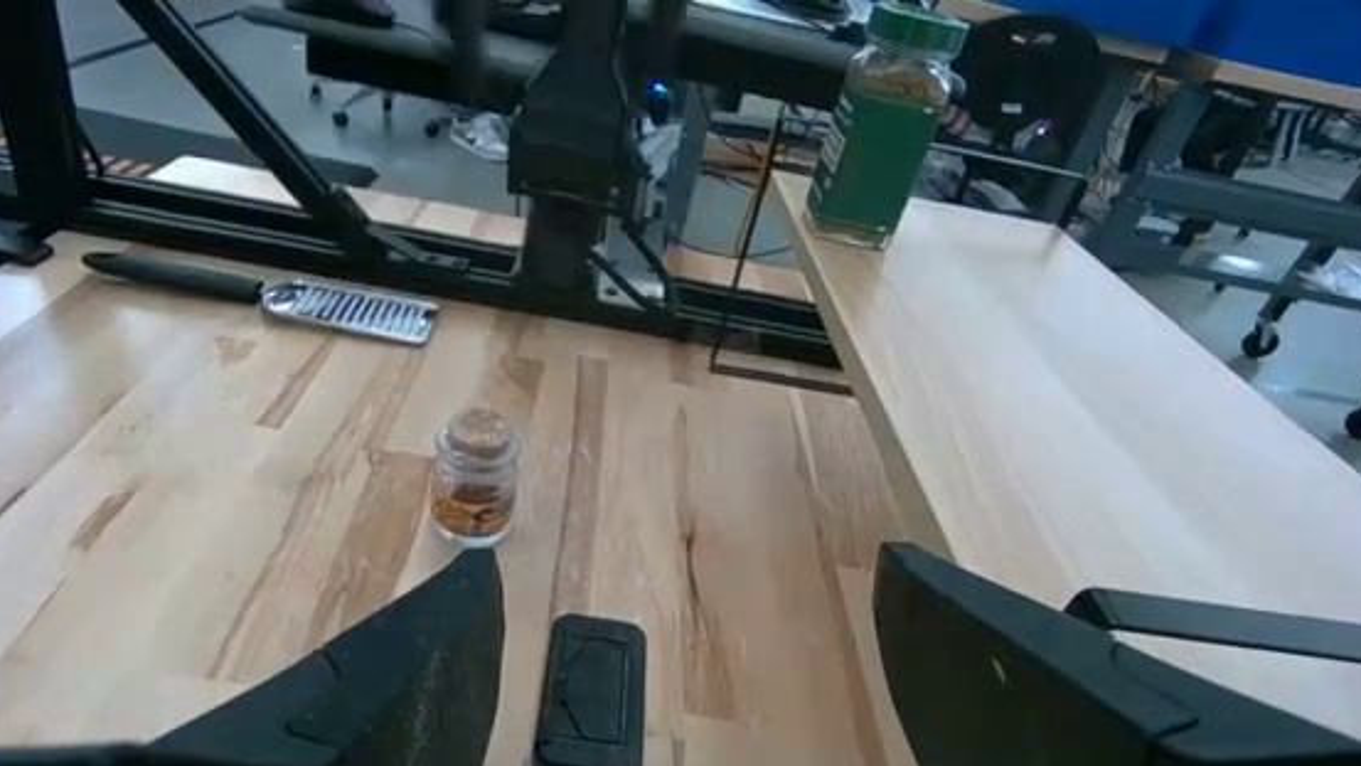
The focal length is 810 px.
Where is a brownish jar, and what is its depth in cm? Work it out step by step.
Position in the image: (476, 476)
Edges: (431, 477), (515, 477)
Size in the image = 515 - 431 = 84 px
Physical size ≈ 4.0 cm
Distance = focal length * physical size / size in the image = 810 * 4.0 / 84 = 38.6 cm
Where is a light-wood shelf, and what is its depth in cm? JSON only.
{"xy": [1074, 370], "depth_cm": 33.9}
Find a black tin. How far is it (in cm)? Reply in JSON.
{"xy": [586, 703], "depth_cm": 23.6}
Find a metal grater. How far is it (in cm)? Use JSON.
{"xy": [353, 311], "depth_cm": 55.3}
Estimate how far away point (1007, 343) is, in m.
0.349
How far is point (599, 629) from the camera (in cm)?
26.0
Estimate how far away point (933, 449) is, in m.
0.264
